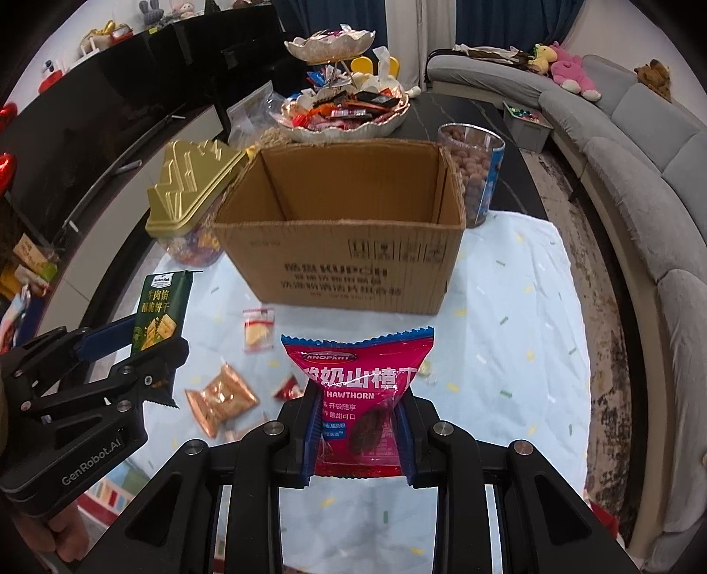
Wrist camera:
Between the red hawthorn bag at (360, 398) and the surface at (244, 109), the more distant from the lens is the surface at (244, 109).
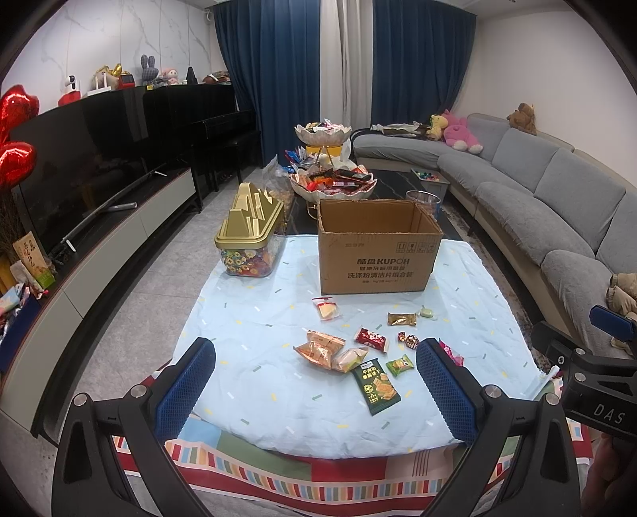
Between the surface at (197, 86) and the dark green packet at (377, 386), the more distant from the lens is the surface at (197, 86).
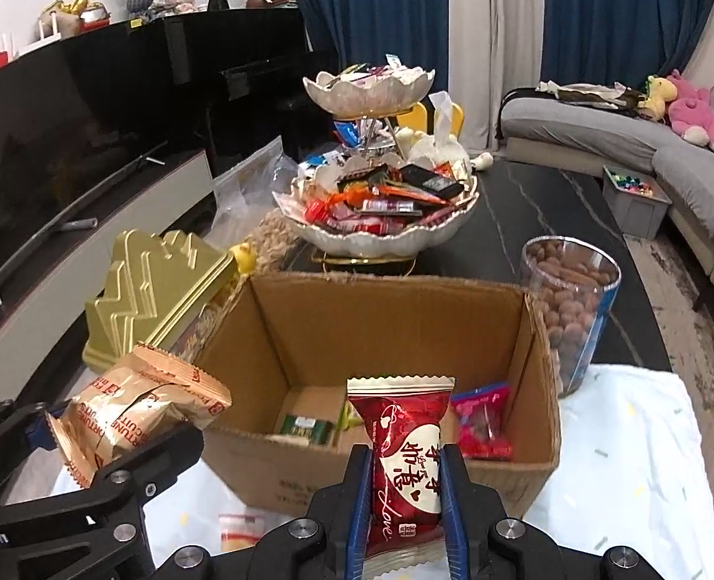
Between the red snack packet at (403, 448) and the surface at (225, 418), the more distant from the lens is the surface at (225, 418).
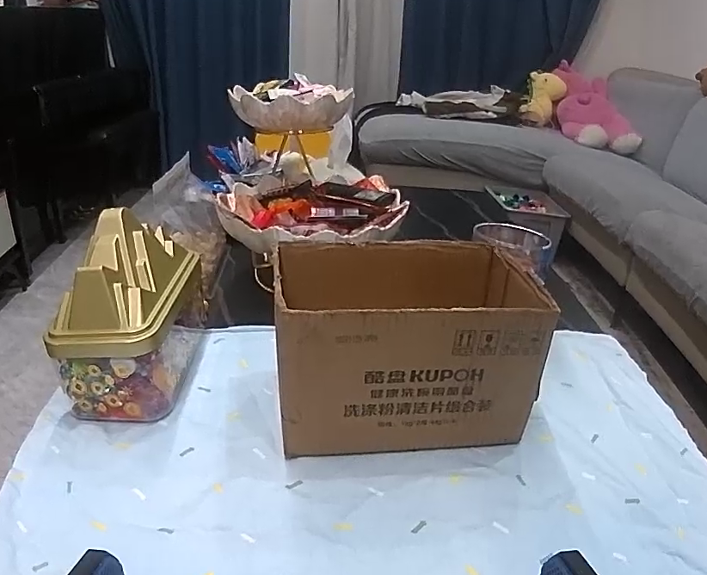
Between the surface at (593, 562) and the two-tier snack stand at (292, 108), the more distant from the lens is the two-tier snack stand at (292, 108).
